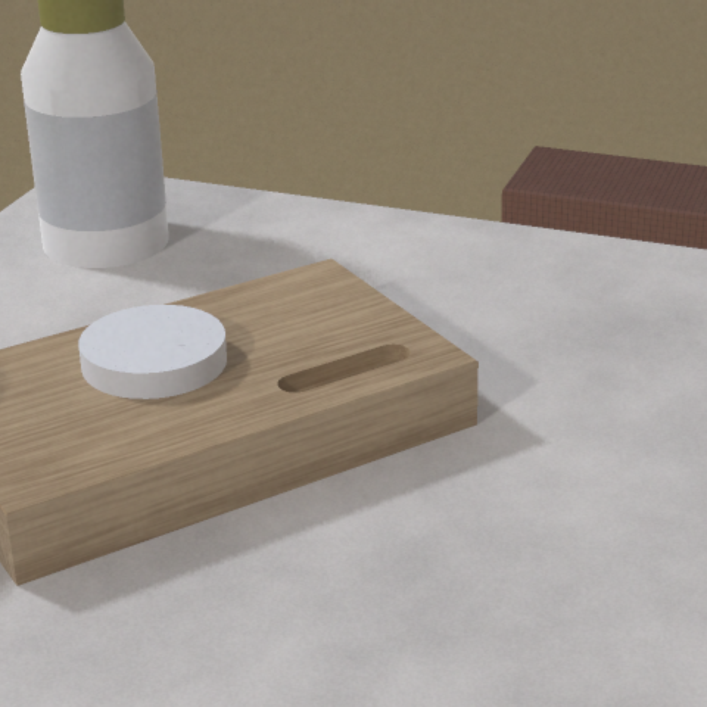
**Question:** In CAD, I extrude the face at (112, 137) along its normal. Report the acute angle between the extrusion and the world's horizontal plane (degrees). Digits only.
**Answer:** 0

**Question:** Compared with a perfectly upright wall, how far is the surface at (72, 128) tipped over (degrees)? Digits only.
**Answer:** 0

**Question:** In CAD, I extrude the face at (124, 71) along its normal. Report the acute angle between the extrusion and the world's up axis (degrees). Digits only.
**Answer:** 61

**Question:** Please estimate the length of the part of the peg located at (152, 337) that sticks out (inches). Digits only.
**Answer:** 0.3

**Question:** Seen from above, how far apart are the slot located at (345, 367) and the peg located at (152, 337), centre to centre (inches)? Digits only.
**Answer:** 2.3

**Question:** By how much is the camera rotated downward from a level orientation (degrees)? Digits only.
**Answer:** 29

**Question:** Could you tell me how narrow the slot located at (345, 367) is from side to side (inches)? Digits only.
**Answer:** 0.4

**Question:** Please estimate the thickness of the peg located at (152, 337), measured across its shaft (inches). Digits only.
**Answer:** 1.7

